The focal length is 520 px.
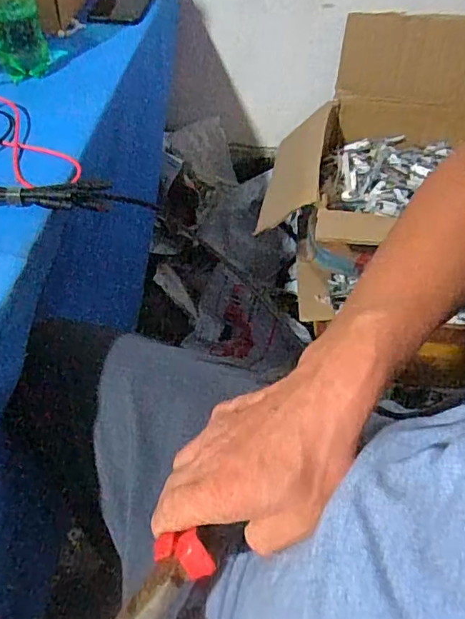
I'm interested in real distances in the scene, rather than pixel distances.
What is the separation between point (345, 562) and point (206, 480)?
0.278 feet

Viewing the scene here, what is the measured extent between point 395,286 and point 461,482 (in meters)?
0.12

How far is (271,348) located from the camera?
111.6 centimetres

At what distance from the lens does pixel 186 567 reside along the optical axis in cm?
29.8

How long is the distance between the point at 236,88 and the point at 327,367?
80.5 cm

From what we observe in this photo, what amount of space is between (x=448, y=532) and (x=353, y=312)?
125mm

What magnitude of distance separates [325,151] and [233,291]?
0.33 meters

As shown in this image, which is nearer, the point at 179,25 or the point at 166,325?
the point at 179,25

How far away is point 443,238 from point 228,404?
0.569 feet

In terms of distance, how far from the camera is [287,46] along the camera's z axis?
918 millimetres

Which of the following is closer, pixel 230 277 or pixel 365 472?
pixel 365 472

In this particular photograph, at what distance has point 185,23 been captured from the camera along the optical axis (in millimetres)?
850

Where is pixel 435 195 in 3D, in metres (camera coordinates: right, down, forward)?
(0.134, -0.076, 0.351)

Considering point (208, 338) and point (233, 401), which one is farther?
point (208, 338)

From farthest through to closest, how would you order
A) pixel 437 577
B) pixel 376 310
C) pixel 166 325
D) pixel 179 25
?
pixel 166 325 > pixel 179 25 > pixel 376 310 > pixel 437 577

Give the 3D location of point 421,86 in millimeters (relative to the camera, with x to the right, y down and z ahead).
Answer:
(324, -384, 888)

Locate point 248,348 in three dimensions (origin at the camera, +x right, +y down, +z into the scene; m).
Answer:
(0.032, 0.079, 1.119)

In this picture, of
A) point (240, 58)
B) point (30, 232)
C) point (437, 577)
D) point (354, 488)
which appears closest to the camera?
point (437, 577)

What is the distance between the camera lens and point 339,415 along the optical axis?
305 millimetres

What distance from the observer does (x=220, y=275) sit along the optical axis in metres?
1.07

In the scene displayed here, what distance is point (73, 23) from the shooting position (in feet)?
2.23

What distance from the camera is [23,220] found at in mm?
448

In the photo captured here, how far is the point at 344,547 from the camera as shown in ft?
0.88
